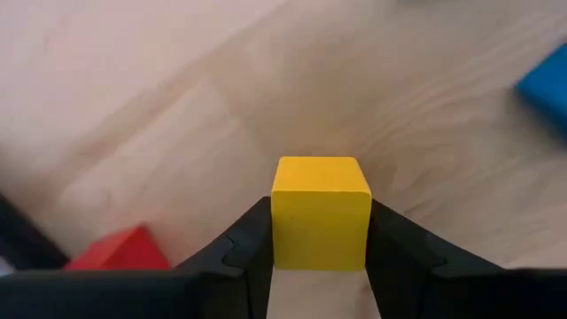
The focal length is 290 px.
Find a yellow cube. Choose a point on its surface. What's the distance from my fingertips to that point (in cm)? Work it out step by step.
Where the fingertips would meet: pixel (312, 212), depth: about 11.0 cm
Yellow cube: pixel (322, 196), depth: about 8.4 cm
Forward = object depth - fingertip depth = 8.4 - 11.0 = -2.6 cm
Right of the fingertips: about 0.0 cm
Down from the fingertips: about -0.9 cm
Total distance = sqrt(forward^2 + right^2 + down^2) = sqrt((-2.6)^2 + 0.0^2 + (-0.9)^2) = 2.8 cm
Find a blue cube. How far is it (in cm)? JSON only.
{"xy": [542, 88], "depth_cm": 9.5}
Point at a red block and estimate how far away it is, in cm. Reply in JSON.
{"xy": [127, 251], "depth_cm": 12.3}
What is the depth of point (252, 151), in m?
0.119
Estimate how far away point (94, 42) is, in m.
0.109
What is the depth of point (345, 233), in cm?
8.7
